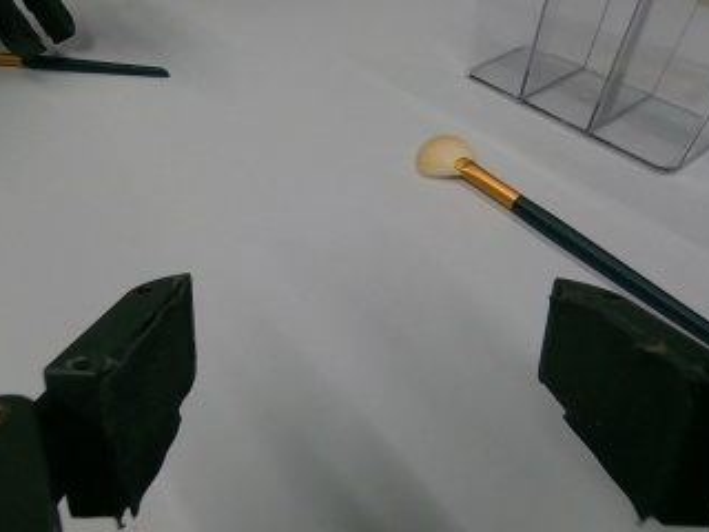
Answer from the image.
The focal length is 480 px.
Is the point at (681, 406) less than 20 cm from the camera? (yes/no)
Yes
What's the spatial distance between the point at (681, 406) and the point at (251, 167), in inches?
About 8.1 in
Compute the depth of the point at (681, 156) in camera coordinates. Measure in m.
About 0.231 m
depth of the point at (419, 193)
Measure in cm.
About 22.2 cm
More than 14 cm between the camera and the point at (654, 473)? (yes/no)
No
